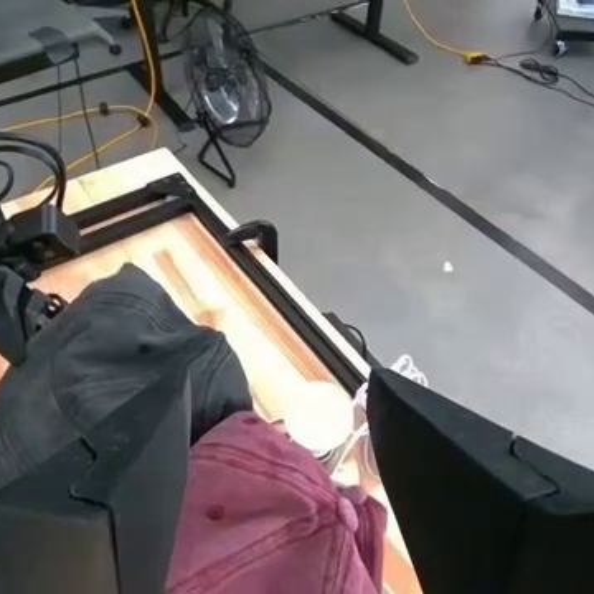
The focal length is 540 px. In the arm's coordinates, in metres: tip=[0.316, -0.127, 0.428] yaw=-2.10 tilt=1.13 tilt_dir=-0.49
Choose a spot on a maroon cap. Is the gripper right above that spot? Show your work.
Maroon cap: pixel (279, 533)
Where the gripper would land: below the image
Offset right in the image ~ -0.003 m
Offset up in the image ~ 0.040 m
Image right, in the arm's axes = (cos(yaw), sin(yaw)) = (cos(-2.10), sin(-2.10)) = (-0.505, -0.863)
Image up, in the arm's axes = (-sin(yaw), cos(yaw)) = (0.863, -0.505)
Move = offset right * image right + offset up * image up = -0.003 * (-0.505, -0.863) + 0.040 * (0.863, -0.505) = (0.036, -0.018) m
Goal = tip + move = (0.316, -0.127) + (0.036, -0.018) = (0.352, -0.145) m
Length of the move = sqrt(0.036**2 + (-0.018)**2) = 0.040 m
Lined up (within 0.02 m)? 0.040 >= 0.02, so no
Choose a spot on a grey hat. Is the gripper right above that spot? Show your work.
Grey hat: pixel (121, 335)
Where the gripper would land: below the image
Offset right in the image ~ -0.119 m
Offset up in the image ~ 0.209 m
Image right, in the arm's axes = (cos(yaw), sin(yaw)) = (cos(-2.10), sin(-2.10)) = (-0.505, -0.863)
Image up, in the arm's axes = (-sin(yaw), cos(yaw)) = (0.863, -0.505)
Move = offset right * image right + offset up * image up = -0.119 * (-0.505, -0.863) + 0.209 * (0.863, -0.505) = (0.240, -0.003) m
Goal = tip + move = (0.316, -0.127) + (0.240, -0.003) = (0.556, -0.130) m
Length of the move = sqrt(0.240**2 + (-0.003)**2) = 0.240 m
Lined up (within 0.02 m)? 0.240 >= 0.02, so no
